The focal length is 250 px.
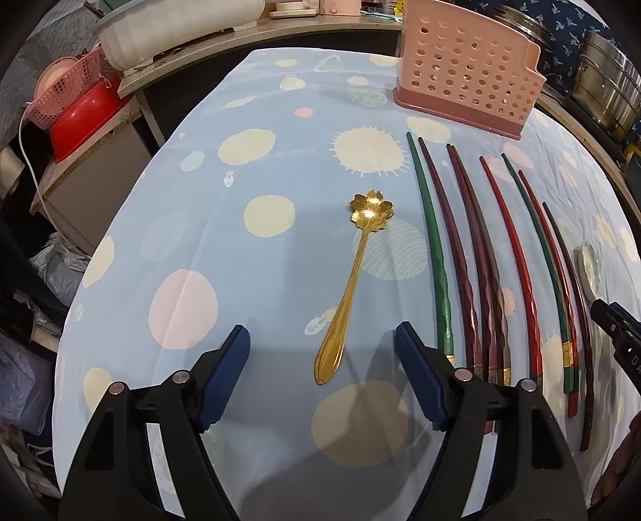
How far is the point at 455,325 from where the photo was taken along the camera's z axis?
12.1 centimetres

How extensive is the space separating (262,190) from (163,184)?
0.317 feet

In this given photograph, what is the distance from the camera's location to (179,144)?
0.204m

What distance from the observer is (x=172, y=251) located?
5.62 inches

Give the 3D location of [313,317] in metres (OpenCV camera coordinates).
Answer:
(-0.004, 0.029, 0.125)

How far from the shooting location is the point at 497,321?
119mm

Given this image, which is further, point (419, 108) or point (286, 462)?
point (419, 108)

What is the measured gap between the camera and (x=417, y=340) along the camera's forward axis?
0.096 meters

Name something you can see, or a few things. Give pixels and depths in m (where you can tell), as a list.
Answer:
- white tub (172, 29)
- gold flower-headed spoon (338, 328): 0.122 m
- blue spotted tablecloth (241, 191): 0.168 m
- red bowl (84, 121)

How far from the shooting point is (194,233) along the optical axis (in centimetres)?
15.0

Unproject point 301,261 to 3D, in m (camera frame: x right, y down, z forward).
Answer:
(-0.011, 0.001, 0.141)

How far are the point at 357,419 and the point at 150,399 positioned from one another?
9.0 centimetres

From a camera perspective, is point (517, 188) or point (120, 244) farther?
point (517, 188)

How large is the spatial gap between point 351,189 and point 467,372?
13.7 cm

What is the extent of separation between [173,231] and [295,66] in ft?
1.019

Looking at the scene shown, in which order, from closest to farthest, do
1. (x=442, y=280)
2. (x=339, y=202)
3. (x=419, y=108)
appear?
1. (x=442, y=280)
2. (x=339, y=202)
3. (x=419, y=108)

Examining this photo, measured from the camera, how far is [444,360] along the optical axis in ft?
0.267

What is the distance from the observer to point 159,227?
0.501 feet
